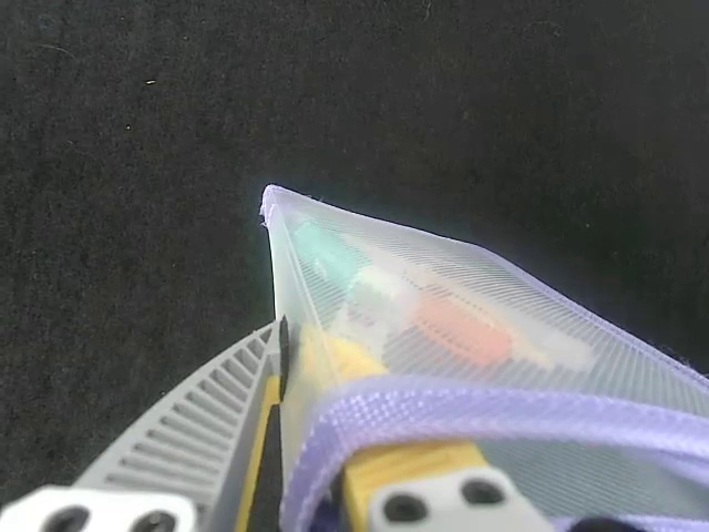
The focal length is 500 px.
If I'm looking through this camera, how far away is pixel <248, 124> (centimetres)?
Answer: About 27.6cm from the camera.
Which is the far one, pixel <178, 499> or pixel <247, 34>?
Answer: Pixel <247, 34> is the more distant one.
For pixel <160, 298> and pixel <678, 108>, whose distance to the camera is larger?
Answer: Farther: pixel <678, 108>
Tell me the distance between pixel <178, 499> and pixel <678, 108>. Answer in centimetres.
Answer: Approximately 36.3cm.
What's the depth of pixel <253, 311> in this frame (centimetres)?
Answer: Pixel <253, 311> sits about 27.9cm away.
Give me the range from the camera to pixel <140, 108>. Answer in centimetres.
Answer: Somewhere near 26.7cm.
